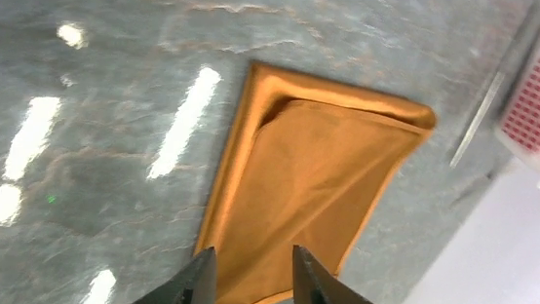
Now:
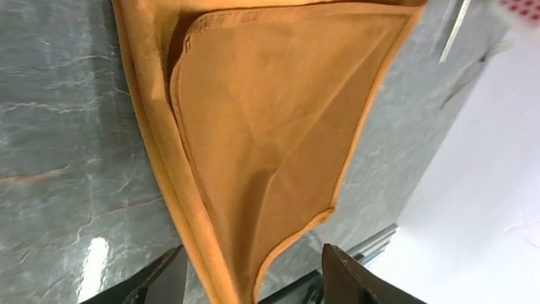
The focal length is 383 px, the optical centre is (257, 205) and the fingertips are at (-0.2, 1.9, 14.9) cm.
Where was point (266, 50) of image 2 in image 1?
[319, 131]
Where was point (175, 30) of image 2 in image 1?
[275, 104]
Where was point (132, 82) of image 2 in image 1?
[240, 122]
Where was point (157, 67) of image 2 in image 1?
[256, 120]
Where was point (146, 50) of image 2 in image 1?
[255, 108]
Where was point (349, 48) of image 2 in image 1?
[373, 146]
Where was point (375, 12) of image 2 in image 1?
[395, 125]
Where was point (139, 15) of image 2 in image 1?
[261, 89]
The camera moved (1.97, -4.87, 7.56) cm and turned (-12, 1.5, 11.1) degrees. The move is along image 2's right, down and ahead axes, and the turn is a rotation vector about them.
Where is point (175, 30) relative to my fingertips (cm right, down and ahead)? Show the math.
In image 1: (275, 104)
Lens distortion: small
Corrected for the turn = (275, 104) rotated by (12, -1.5, -11.1) degrees = (236, 12)
Shift in x = 236 - 175 = 61 px
Pixels from centre = 236 - 257 = -21 px
Depth = (focal length × move right - pixels from centre × move ahead) / shift = (383 × 1.97 - (-21) × 7.56) / 61 = (754.51 - (-158.76)) / 61 = 913.27 / 61 = 15.0 cm
Right of the camera = (x - centre x) × depth / focal length = (175 - 257) × 15.0 / 383 = -3.2 cm
Down from the camera = (y - centre y) × depth / focal length = (30 - 205) × 15.0 / 383 = -6.9 cm
From the fingertips = (right, down, depth) - fingertips = (-3.2, -6.9, 15.0) - (-0.2, 1.9, 14.9) = (-3.0, -8.8, 0.1) cm
Would closing now pinch that exact spot? no
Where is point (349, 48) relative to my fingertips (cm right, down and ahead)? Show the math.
In image 1: (373, 146)
Lens distortion: small
Corrected for the turn = (373, 146) rotated by (12, -1.5, -11.1) degrees = (347, 39)
Shift in y = 39 - 48 = -9 px, too small to triangulate
Depth ≈ 26.1 cm
Right of the camera = (x - centre x) × depth / focal length = (349 - 257) × 26.1 / 383 = 6.3 cm
Down from the camera = (y - centre y) × depth / focal length = (48 - 205) × 26.1 / 383 = -10.7 cm
From the fingertips = (right, down, depth) - fingertips = (6.3, -10.7, 26.1) - (-0.2, 1.9, 14.9) = (6.5, -12.6, 11.2) cm
Would closing now pinch that exact spot? no
